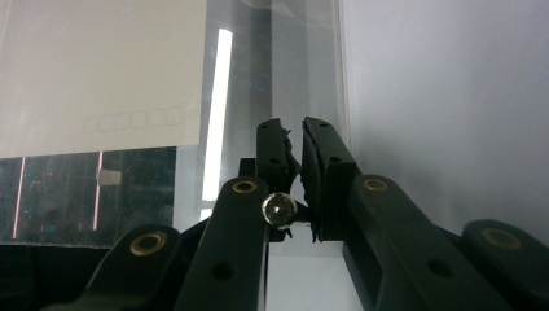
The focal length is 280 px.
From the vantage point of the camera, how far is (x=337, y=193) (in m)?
0.08

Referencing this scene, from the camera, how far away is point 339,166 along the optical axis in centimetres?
8.0

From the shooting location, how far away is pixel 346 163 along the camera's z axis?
8.0 cm

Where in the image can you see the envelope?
[97, 71]

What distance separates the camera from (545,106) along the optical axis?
0.10 metres

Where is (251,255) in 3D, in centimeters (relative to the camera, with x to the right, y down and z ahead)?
(-0.4, 1.9, 5.3)

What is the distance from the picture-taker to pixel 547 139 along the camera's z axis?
0.309 feet

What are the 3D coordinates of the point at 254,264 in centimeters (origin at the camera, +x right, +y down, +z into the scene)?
(-0.3, 2.0, 5.1)

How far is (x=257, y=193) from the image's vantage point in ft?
0.24

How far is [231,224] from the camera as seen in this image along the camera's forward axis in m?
0.06

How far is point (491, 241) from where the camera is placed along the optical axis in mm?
54

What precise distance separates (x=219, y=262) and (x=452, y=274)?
4.1 cm
